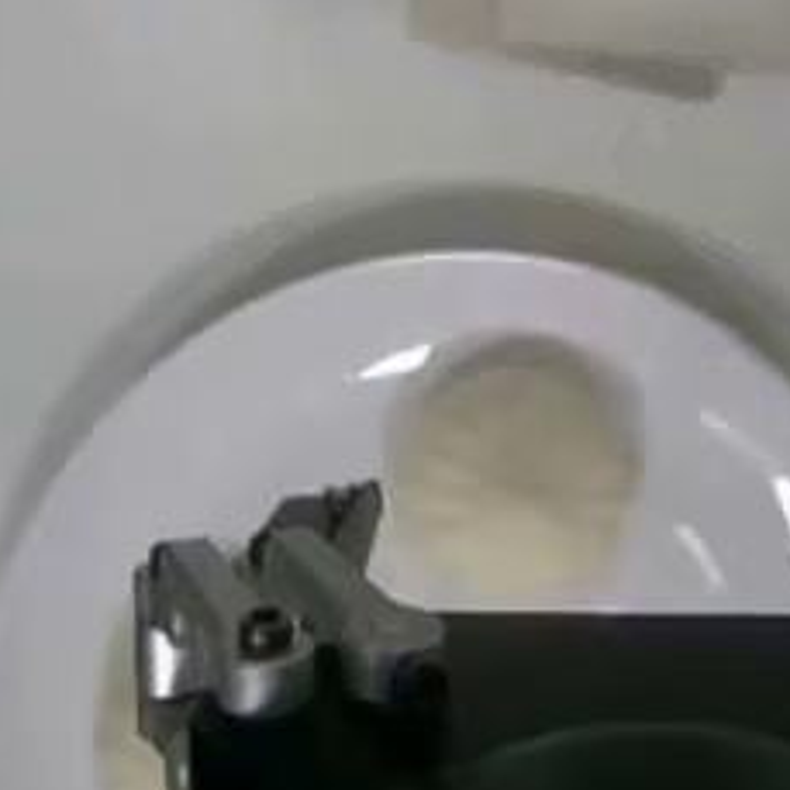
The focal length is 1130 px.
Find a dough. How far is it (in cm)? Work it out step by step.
Pixel: (515, 453)
Endpoints: (472, 590), (555, 342)
Size in pixels = sqrt((555 - 472)**2 + (590 - 342)**2) = 262 px
Actual size ~ 9.0 cm
Depth = focal length * actual size / size in pixels = 1130 * 9.0 / 262 = 38.8 cm
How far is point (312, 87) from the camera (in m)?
0.40
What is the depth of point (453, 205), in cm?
40.3
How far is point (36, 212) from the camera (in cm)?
38.3
